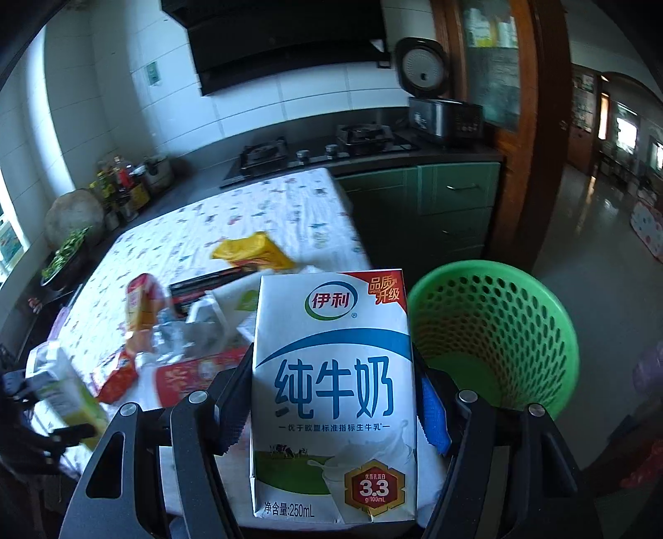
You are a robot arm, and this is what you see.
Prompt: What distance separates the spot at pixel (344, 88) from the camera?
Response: 97.9 centimeters

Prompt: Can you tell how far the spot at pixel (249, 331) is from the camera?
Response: 22.9 centimeters

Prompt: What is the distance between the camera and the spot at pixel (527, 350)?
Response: 33.3 centimeters

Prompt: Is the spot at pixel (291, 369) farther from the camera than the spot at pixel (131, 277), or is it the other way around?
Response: the spot at pixel (131, 277)

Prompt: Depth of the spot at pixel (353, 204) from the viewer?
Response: 86.0 centimeters

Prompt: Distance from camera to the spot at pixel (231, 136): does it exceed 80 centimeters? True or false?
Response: true

